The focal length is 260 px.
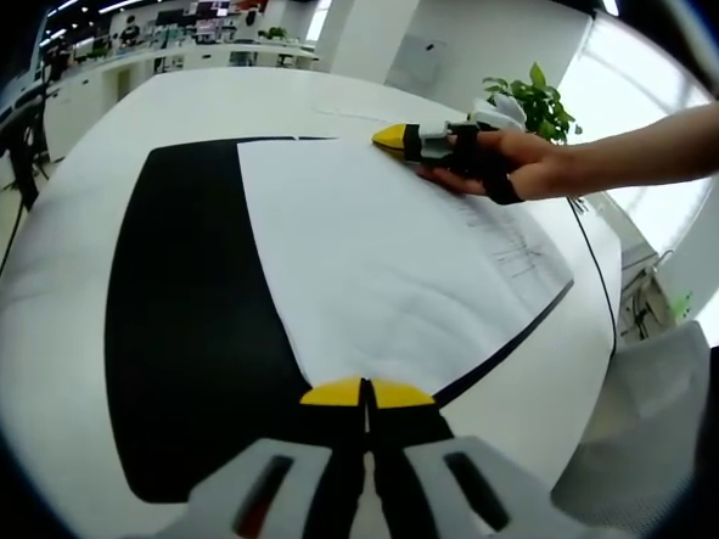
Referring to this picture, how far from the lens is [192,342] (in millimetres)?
109

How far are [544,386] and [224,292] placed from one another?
24.4cm

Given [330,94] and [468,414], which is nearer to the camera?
[468,414]

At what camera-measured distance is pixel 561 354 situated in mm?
182

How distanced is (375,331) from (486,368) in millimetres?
85

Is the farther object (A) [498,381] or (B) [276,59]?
(B) [276,59]

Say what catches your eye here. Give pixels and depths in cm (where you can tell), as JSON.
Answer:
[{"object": "white pillar", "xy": [368, 18]}, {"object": "leafy plant", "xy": [534, 96], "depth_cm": 58.0}]

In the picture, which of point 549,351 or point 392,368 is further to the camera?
point 549,351

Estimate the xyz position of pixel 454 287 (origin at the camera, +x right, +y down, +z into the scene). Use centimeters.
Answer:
(7.1, 1.4, 18.3)

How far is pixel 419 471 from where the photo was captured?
2.02 inches

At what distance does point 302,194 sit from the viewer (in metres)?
0.211

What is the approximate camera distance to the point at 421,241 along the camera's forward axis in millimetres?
209

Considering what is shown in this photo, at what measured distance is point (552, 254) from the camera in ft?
0.919

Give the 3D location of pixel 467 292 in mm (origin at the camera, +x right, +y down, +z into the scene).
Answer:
(83, 18, 184)

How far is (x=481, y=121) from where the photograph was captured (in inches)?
9.31

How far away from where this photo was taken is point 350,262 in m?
0.174

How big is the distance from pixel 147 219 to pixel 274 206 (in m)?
0.107

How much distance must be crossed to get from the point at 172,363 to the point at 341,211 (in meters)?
0.167
